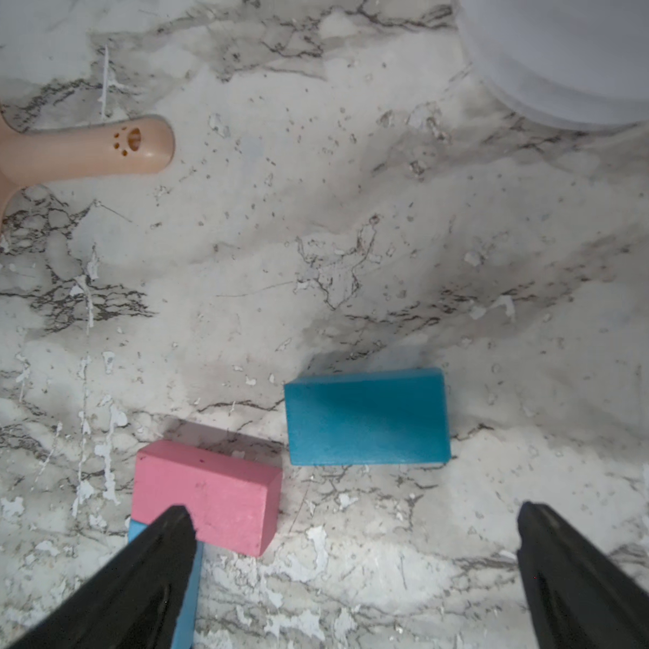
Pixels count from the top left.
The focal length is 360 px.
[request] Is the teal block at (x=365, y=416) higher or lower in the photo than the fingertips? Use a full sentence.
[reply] In the photo, the teal block at (x=365, y=416) appears higher than the fingertips.
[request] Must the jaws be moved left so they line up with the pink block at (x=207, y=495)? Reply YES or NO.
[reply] YES.
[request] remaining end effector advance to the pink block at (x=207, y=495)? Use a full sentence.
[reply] The axial distance from the jaws to the pink block at (x=207, y=495) is 38 millimeters.
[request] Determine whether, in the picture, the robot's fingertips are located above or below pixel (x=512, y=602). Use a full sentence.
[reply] In the picture, the robot's fingertips are above pixel (x=512, y=602).
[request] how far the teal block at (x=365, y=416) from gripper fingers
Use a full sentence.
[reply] The separation between the fingertips and the teal block at (x=365, y=416) measures 41 millimeters.
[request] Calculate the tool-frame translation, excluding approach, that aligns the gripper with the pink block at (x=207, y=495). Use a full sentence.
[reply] The in-plane displacement from the gripper axis to the pink block at (x=207, y=495) amounts to 57 millimeters left and 35 millimeters down.
